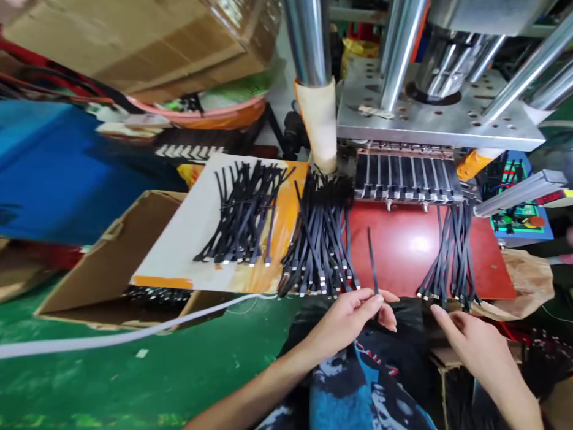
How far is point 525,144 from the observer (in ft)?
0.520

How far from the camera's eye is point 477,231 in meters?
0.323

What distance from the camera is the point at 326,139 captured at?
369 mm

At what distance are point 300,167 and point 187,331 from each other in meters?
1.268

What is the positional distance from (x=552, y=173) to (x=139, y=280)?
72.0 centimetres

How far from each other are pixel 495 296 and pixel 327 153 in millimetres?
507

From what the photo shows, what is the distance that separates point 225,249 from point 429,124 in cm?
44.5

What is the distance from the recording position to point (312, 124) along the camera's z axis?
0.337 metres

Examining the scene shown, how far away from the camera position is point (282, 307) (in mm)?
1136

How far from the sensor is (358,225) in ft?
1.274

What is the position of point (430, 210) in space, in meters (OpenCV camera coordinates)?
(0.324, -0.014, 0.365)

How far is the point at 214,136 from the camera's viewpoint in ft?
2.107

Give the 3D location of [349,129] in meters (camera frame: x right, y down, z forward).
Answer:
(0.076, -0.143, 0.229)

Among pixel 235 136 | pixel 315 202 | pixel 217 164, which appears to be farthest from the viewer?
pixel 235 136

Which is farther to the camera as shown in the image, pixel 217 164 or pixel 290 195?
pixel 217 164

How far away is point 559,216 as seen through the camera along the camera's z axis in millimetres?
637

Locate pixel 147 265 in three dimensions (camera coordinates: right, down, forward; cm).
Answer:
(-23.4, 12.2, 46.3)

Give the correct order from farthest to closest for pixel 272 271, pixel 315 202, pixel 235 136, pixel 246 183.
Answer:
pixel 235 136 → pixel 246 183 → pixel 315 202 → pixel 272 271

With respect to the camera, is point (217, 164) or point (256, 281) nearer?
point (256, 281)

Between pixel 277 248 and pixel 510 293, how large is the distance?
18.33 inches

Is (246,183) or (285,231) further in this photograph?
(246,183)

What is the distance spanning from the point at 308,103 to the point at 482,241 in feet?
1.638

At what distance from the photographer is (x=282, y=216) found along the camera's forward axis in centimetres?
43.8
